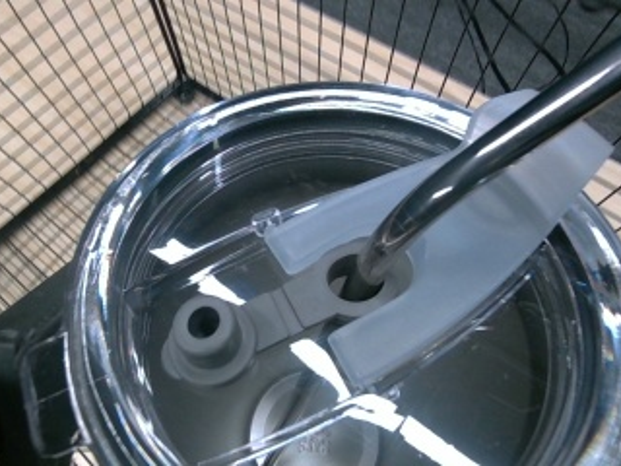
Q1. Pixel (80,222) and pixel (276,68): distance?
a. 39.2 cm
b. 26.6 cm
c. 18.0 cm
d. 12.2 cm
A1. c.

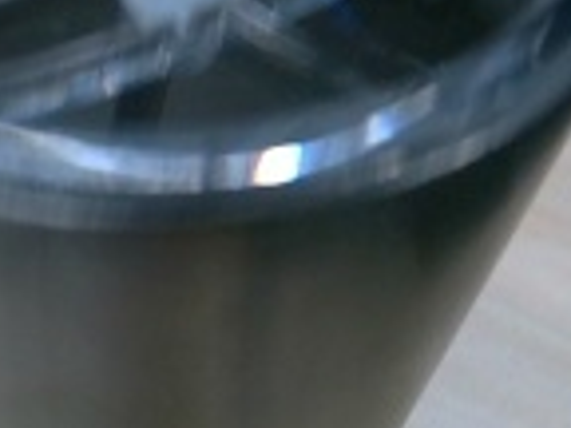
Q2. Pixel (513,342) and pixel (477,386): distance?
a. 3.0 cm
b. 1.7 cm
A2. b.

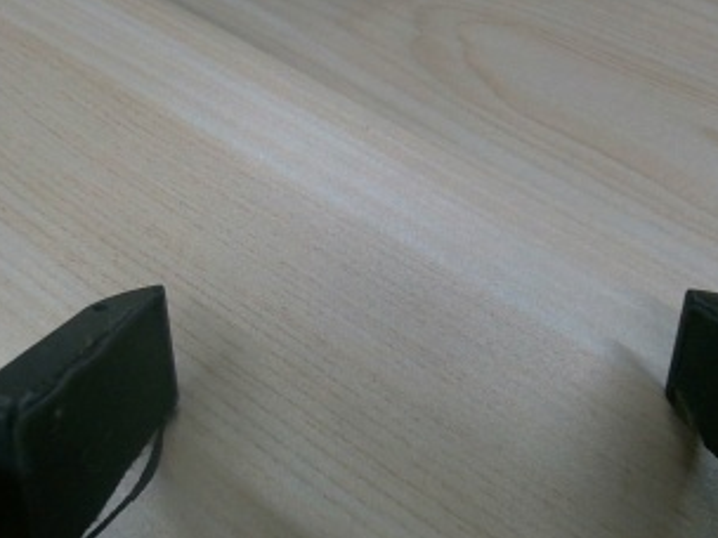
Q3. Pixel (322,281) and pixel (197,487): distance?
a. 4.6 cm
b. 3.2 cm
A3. a.

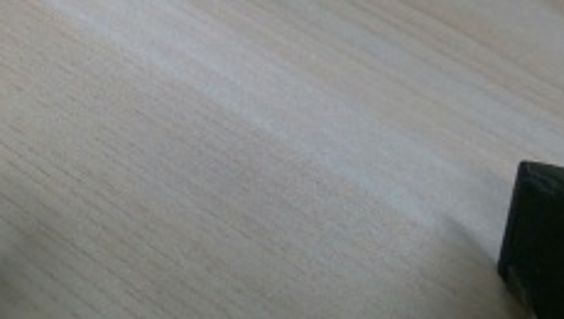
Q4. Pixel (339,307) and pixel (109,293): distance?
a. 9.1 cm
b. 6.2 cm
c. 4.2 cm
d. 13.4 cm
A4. c.

